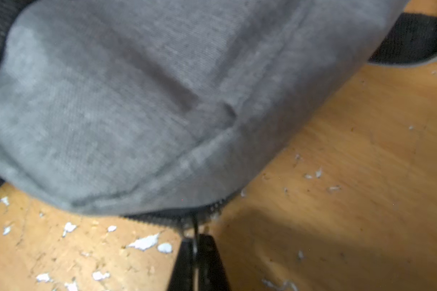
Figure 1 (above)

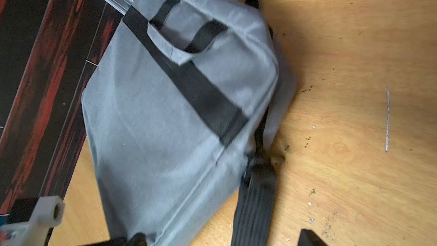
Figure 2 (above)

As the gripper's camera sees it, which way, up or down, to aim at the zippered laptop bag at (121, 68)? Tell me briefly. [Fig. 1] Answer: Nudge it up.
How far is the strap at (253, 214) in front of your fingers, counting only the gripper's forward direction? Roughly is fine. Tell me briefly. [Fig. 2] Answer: The strap at (253, 214): 3in.
